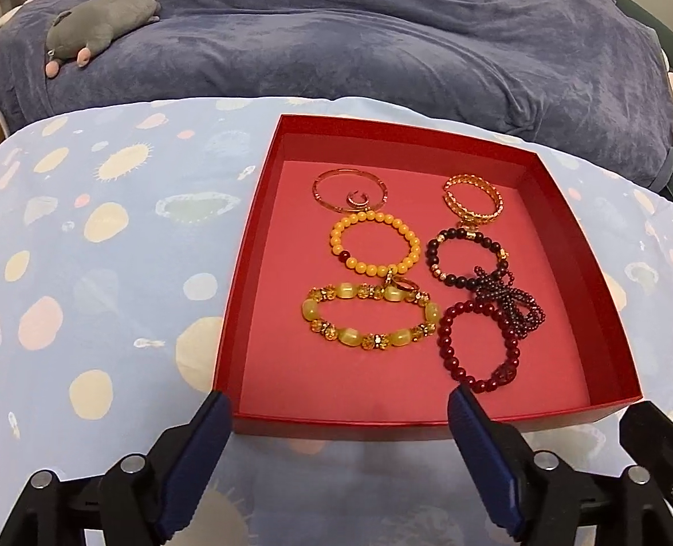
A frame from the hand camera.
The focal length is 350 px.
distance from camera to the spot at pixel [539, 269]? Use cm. I'd estimate 26.0cm.
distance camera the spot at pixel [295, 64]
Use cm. I'd estimate 70.3cm.
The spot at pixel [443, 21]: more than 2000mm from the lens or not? No
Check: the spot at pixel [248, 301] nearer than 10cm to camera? No
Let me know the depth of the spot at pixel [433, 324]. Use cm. 21.4cm or so.
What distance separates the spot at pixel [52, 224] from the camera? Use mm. 253mm.
